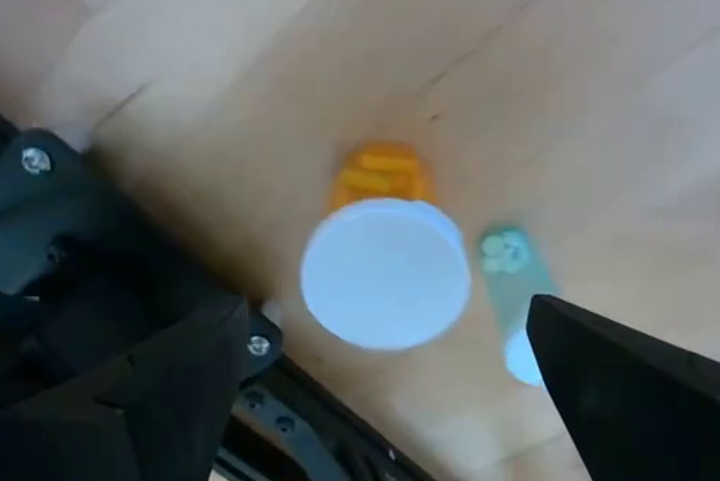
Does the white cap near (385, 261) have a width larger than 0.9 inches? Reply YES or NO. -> YES
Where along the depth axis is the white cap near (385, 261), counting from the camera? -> Approximately 4.9 inches.
